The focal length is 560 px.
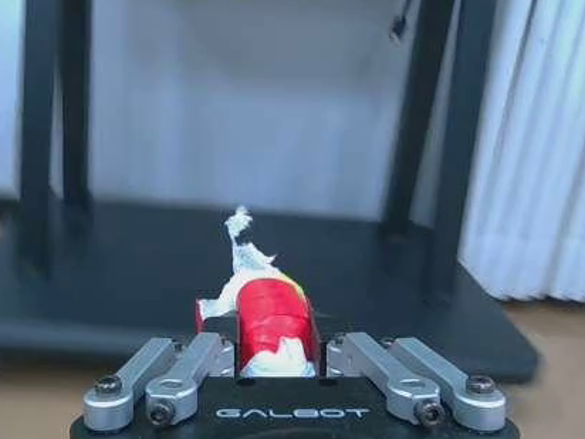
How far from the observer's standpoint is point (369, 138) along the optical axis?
987 mm

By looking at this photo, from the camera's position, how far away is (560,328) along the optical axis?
0.931m

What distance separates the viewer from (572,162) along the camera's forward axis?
0.861m

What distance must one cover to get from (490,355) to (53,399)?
0.471 meters

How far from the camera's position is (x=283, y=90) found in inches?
37.32

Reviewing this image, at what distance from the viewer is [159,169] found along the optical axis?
38.53 inches

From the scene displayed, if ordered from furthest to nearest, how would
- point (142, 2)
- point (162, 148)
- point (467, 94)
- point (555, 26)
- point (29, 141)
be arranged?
point (162, 148), point (142, 2), point (555, 26), point (467, 94), point (29, 141)

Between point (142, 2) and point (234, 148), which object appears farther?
point (234, 148)

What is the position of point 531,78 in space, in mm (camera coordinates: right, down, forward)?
(344, -204, 825)

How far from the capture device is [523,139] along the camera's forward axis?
852 mm

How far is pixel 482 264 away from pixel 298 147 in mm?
358

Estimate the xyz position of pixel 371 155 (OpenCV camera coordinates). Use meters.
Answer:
(0.138, -0.114, 0.998)

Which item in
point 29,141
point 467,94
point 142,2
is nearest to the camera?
point 29,141

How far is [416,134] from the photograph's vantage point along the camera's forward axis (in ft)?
2.844

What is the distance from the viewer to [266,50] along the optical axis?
3.030 ft

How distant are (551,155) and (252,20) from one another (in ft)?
1.676

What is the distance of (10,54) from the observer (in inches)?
35.06

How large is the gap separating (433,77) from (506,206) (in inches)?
9.04

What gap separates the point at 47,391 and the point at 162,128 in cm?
51.8

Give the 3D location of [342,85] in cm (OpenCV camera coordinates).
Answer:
(8.5, -22.9, 95.3)

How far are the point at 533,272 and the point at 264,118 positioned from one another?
0.502 m

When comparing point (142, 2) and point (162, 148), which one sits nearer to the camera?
point (142, 2)

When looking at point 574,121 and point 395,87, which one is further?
point 395,87
